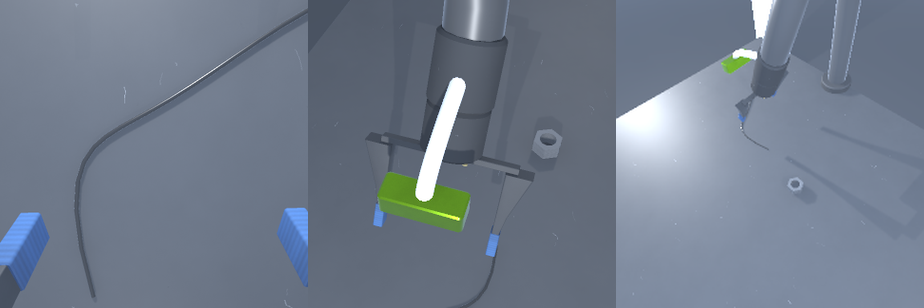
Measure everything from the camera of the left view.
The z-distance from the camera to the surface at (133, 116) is 167 mm.
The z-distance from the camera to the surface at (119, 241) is 178 mm.
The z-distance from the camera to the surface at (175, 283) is 181 mm.
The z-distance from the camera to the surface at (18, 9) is 160 mm.
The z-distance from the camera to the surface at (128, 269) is 180 mm.
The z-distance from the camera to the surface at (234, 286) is 181 mm.
